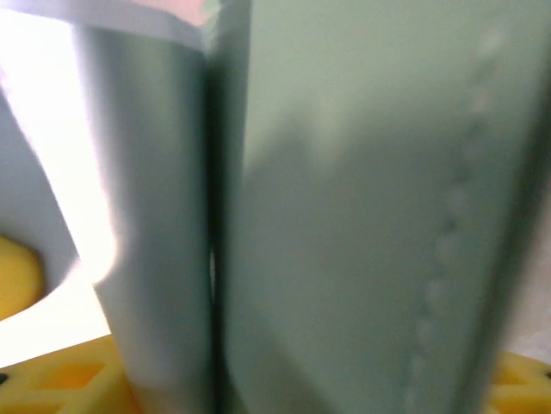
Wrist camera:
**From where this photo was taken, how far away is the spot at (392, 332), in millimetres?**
About 57 millimetres.

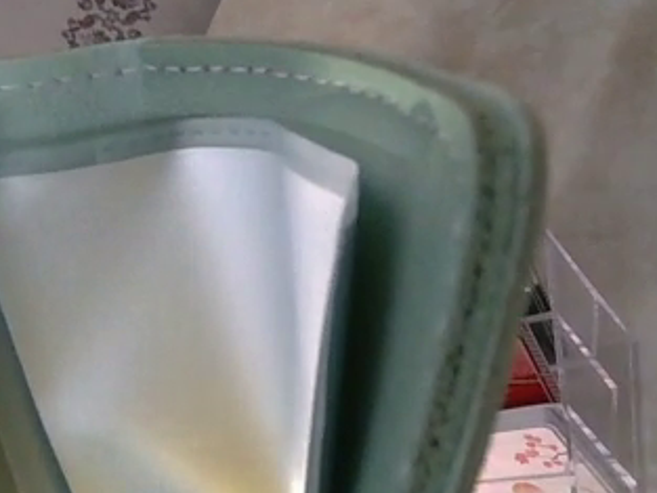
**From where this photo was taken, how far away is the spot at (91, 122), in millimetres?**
About 85 millimetres.

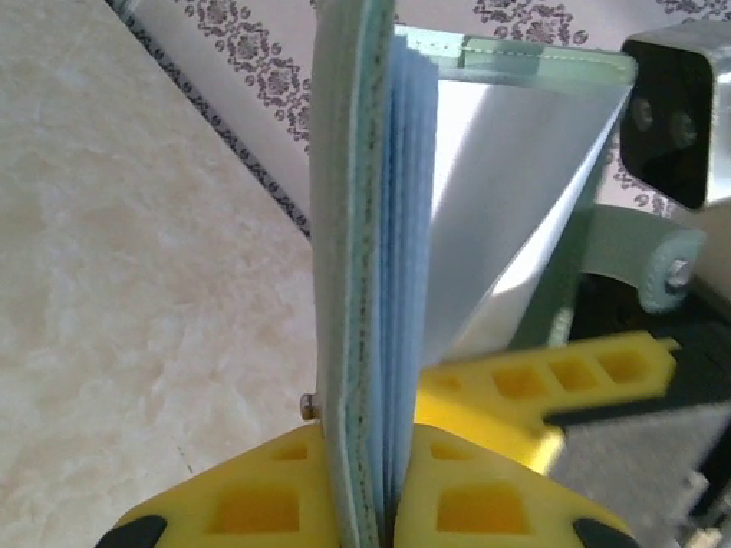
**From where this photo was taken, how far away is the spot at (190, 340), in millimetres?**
About 475 millimetres.

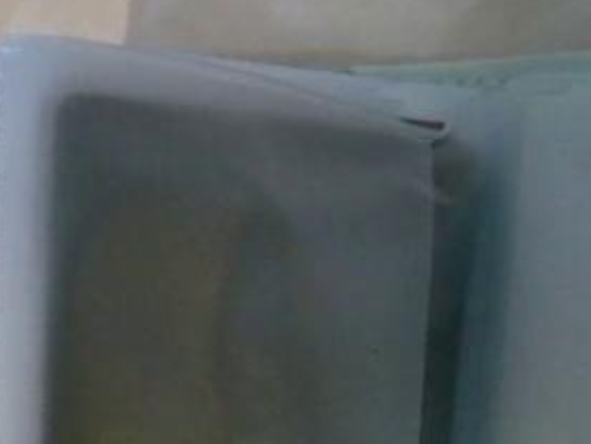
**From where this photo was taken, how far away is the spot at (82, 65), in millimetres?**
About 86 millimetres.

